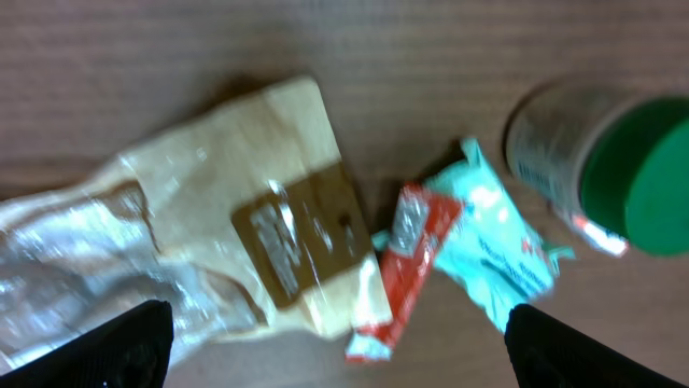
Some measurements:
Q: Exercise: find the lateral displacement from the fingertips to the crinkled plastic bag at pixel [211, 225]. (Unit: mm) Roughly is fine.
A: The arm's lateral step to align the jaws with the crinkled plastic bag at pixel [211, 225] is 65 mm left.
Q: How far away is the pale green packet from the hand's fingertips (mm)? Roughly is fine.
A: From the fingertips, the distance to the pale green packet comes to 139 mm.
Q: Please identify which of the barcode at pixel [412, 208] and the dark green ribbed cap is closest to the gripper fingertips.
A: Between the barcode at pixel [412, 208] and the dark green ribbed cap, the end effector is closest to the barcode.
Q: How far forward is the crinkled plastic bag at pixel [211, 225], measured from the fingertips along where the gripper points (mm)? Roughly is fine.
A: Projected onto the approach axis, the distance from the fingertips to the crinkled plastic bag at pixel [211, 225] comes to 80 mm.
